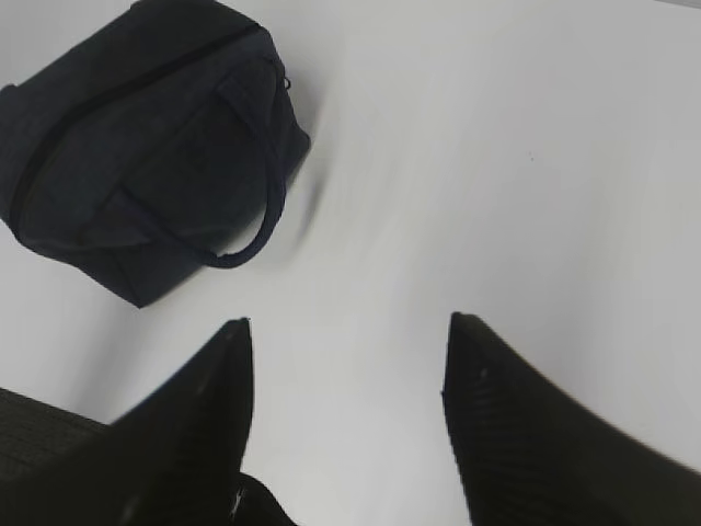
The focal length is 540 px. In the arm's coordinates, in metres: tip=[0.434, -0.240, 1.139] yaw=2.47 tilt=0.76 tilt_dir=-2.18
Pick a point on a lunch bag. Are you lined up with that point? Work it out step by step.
Lunch bag: at (142, 143)
Where the gripper would land if lowered straight down: (364, 408)
Gap right in the picture: about -0.145 m
Gap up in the picture: about 0.168 m
Picture right, in the arm's axes = (cos(yaw), sin(yaw)) = (cos(2.47), sin(2.47)) = (-0.783, 0.622)
Picture up, in the arm's axes = (-sin(yaw), cos(yaw)) = (-0.622, -0.783)
Move = gap right * picture right + gap up * picture up = -0.145 * (-0.783, 0.622) + 0.168 * (-0.622, -0.783) = (0.009, -0.222) m
Goal = tip + move = (0.434, -0.240) + (0.009, -0.222) = (0.443, -0.462) m
Distance to move = sqrt(0.009^2 + (-0.222)^2) = 0.222 m
Lined up (within 0.02 m)? 0.222 >= 0.02, so no
